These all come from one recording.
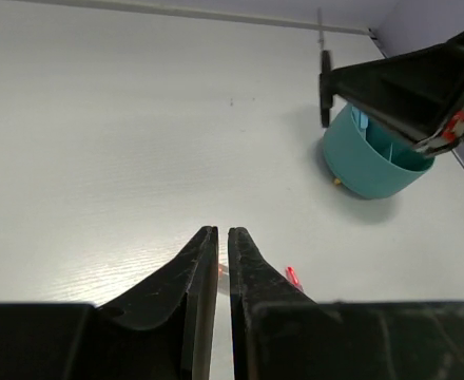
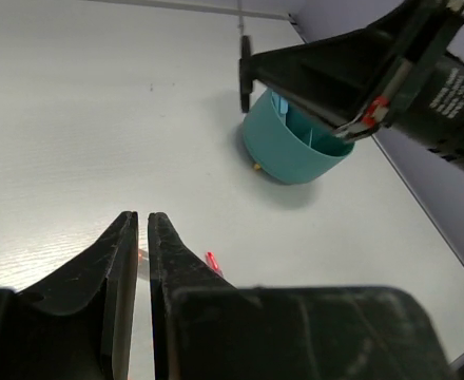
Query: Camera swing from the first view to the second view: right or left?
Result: Right.
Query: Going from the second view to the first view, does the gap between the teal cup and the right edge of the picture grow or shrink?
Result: Shrink.
